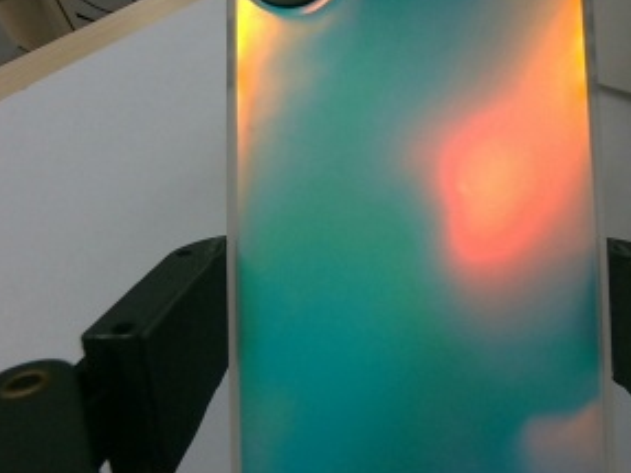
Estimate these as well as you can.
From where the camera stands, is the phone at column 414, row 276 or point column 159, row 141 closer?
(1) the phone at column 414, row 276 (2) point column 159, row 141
(1)
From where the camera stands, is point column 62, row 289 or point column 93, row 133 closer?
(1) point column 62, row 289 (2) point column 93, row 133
(1)
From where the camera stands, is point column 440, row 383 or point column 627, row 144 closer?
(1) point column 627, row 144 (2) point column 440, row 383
(2)
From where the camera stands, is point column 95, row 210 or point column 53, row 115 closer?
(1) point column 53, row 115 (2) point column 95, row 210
(2)
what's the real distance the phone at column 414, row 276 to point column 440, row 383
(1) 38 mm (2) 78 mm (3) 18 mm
(3)
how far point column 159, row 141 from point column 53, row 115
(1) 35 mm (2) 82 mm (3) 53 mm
(2)
